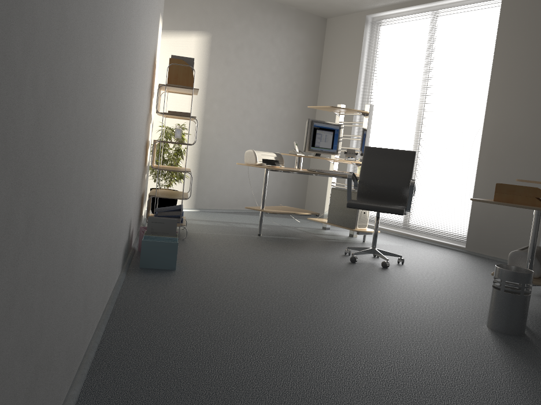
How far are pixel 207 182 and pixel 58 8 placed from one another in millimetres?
5820

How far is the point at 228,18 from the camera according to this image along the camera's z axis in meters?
6.73

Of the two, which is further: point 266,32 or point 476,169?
point 266,32

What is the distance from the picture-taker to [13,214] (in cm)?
92

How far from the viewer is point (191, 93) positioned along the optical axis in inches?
198

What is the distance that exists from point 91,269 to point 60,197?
2.38ft

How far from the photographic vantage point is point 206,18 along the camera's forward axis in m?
6.54

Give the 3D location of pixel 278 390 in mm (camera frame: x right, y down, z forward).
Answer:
(29, 706, 1930)

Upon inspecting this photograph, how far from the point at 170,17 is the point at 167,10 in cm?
9

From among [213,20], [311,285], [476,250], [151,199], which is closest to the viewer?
[311,285]

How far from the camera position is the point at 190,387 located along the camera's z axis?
1.87m

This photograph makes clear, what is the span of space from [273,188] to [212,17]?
99.5 inches

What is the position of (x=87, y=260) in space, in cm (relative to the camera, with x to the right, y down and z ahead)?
(-65, 21, 184)

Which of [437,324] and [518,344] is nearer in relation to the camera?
[518,344]

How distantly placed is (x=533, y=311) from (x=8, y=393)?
343 cm

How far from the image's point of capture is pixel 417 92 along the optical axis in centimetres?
648

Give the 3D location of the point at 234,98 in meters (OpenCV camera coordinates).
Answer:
(-0.49, -1.42, 6.97)

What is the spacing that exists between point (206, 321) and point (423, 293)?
1.78 m

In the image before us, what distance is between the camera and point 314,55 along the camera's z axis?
7.69 metres

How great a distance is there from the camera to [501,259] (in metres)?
5.46

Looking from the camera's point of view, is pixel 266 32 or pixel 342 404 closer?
pixel 342 404

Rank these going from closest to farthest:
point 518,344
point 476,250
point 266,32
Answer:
1. point 518,344
2. point 476,250
3. point 266,32

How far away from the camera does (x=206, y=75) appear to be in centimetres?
666
